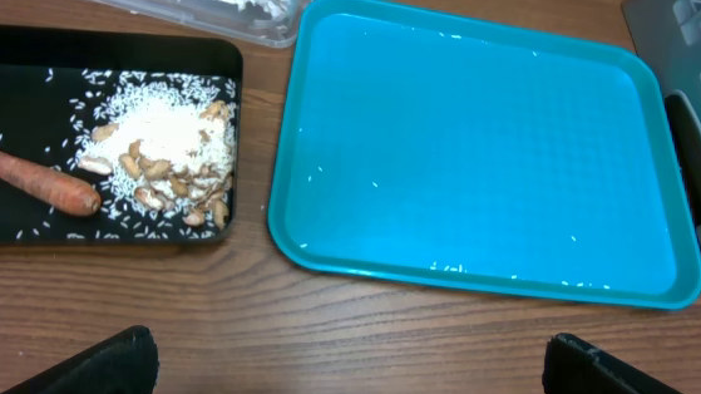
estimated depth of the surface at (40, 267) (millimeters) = 310
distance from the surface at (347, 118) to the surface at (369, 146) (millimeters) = 35
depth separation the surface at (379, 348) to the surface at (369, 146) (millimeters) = 63
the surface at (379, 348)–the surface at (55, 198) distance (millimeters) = 274
